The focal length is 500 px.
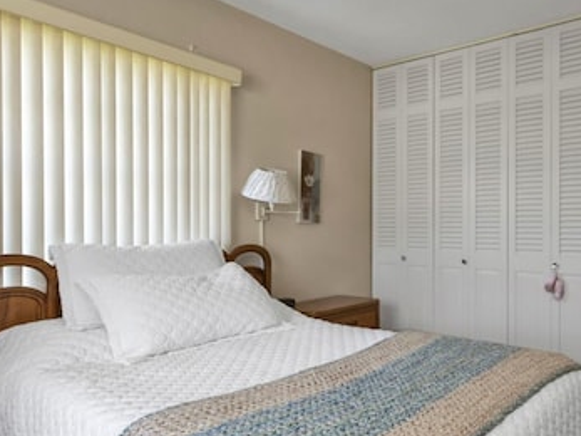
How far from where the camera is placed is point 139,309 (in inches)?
79.0

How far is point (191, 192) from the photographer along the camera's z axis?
293 centimetres

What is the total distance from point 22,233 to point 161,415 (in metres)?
1.39

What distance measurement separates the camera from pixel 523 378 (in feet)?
4.84

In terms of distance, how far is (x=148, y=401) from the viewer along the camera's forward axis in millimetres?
1435

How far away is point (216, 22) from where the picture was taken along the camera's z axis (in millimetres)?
3118

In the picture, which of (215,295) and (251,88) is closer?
(215,295)

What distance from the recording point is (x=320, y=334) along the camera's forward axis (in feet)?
7.17

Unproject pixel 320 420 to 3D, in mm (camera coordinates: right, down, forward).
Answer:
(77, 502, 1219)

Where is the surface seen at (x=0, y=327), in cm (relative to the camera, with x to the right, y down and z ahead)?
(-118, 46, 226)

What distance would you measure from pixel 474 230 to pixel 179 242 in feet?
6.58

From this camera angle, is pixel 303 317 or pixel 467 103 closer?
pixel 303 317

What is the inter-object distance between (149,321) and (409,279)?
7.84 feet

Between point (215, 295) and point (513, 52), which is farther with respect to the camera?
point (513, 52)

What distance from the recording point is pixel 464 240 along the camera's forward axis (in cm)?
351

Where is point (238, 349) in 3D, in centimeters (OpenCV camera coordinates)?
(-19, 51, 196)

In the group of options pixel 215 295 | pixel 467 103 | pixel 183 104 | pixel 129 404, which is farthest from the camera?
pixel 467 103

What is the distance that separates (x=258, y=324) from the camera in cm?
224

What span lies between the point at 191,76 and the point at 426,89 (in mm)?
1805

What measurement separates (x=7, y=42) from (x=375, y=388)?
2.07 metres

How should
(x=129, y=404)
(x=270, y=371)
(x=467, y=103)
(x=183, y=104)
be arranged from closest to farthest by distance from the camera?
(x=129, y=404) → (x=270, y=371) → (x=183, y=104) → (x=467, y=103)

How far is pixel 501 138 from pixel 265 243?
1.77 meters

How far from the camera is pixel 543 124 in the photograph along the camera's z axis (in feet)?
10.2
